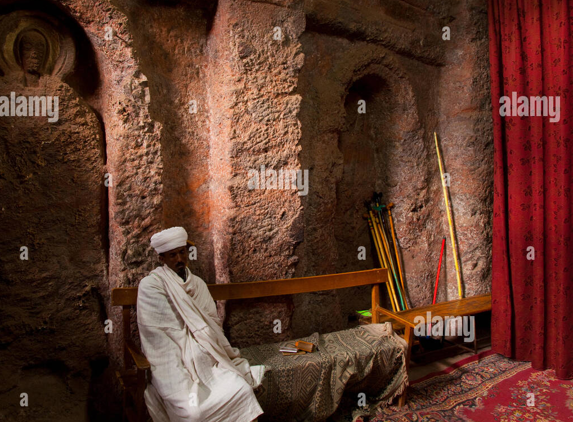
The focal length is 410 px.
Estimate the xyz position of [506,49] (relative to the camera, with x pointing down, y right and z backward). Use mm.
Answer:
(-1462, 1993, -3786)

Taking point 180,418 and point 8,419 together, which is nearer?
point 180,418

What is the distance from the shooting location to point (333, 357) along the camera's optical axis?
274cm

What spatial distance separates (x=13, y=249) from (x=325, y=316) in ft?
7.79

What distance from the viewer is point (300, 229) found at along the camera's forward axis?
10.3ft

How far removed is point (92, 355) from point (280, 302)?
4.42 ft

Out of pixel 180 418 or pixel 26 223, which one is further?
pixel 26 223

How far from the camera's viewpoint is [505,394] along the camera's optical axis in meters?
3.22

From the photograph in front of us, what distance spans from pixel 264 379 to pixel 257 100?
189cm

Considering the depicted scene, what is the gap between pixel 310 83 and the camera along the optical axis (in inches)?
142

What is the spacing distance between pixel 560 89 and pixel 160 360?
11.8 feet

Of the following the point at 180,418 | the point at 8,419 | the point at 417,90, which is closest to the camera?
the point at 180,418

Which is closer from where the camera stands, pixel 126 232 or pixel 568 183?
pixel 126 232

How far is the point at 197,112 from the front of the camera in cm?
315

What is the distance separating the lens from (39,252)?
264 centimetres

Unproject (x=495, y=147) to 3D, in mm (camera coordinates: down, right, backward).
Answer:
(-581, 1918, -3848)

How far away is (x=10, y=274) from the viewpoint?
2558 mm

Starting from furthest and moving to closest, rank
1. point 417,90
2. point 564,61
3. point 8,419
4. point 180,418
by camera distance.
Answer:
point 417,90 → point 564,61 → point 8,419 → point 180,418

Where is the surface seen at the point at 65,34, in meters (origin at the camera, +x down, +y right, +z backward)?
(-1.19, -1.49, -2.75)

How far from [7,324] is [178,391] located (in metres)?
1.31

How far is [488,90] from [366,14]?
1454 millimetres

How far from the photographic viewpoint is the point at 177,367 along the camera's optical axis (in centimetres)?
215

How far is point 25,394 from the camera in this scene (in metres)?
2.62
